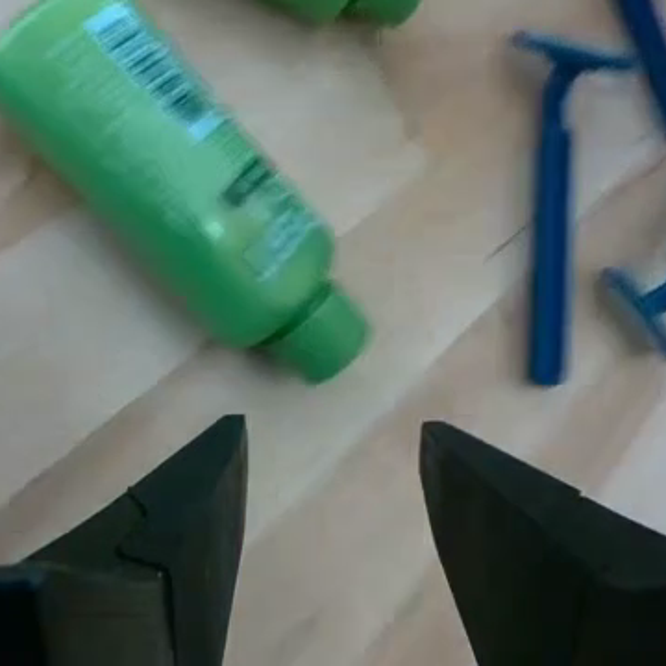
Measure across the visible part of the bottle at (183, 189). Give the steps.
Physical span ≈ 3.5 cm
Endpoints: (126, 243), (245, 133)
Span in pixels = √((245 − 126)² + (243 − 133)²) = 162 px
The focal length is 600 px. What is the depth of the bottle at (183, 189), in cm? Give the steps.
Distance = focal length × physical span / span in pixels = 600 × 3.5 / 162 = 13.0 cm
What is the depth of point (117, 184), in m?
0.119
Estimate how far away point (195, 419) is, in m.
0.145
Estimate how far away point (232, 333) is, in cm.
13.3
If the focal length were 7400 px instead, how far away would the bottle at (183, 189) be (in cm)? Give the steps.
Distance = focal length × physical span / span in pixels = 7400 × 3.5 / 162 = 159.9 cm
